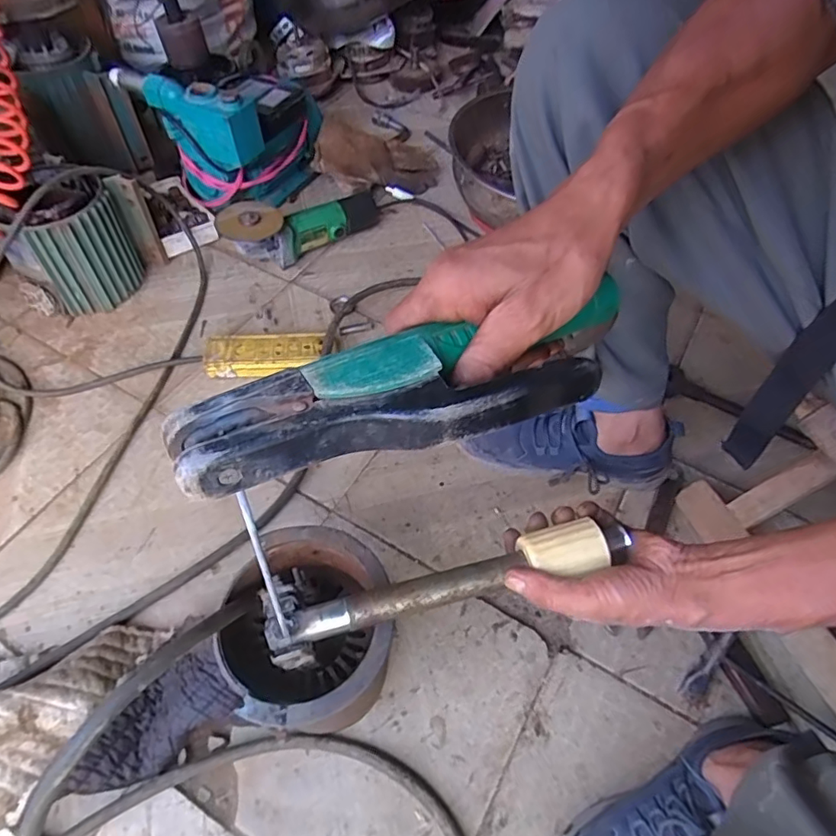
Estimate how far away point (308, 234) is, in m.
0.861
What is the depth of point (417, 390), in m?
0.262
